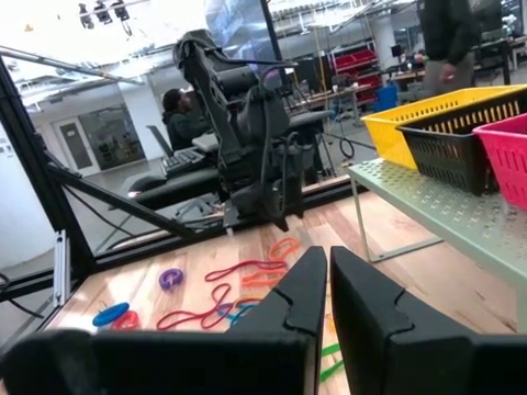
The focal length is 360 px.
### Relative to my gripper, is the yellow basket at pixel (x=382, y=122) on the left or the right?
right

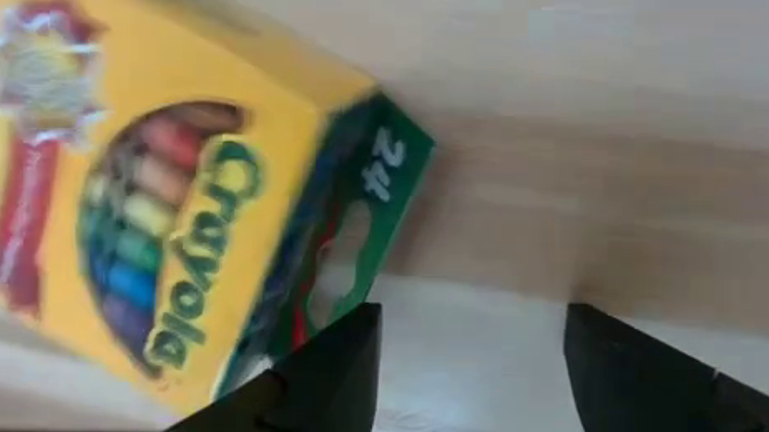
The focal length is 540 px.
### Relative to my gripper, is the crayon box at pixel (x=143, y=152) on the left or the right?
left

